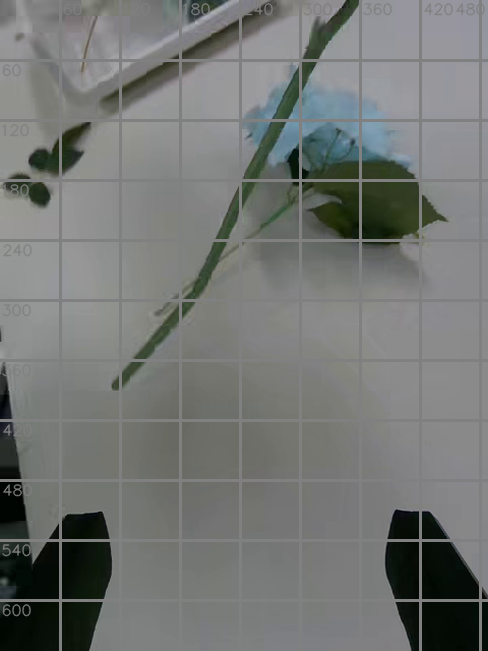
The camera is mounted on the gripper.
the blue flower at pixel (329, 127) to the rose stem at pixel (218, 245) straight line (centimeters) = 15.9
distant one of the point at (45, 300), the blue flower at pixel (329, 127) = point at (45, 300)
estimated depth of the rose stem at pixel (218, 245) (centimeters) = 42.2
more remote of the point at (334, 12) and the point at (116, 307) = point at (334, 12)
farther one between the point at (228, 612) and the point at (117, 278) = point at (117, 278)
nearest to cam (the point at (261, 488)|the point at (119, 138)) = point at (261, 488)
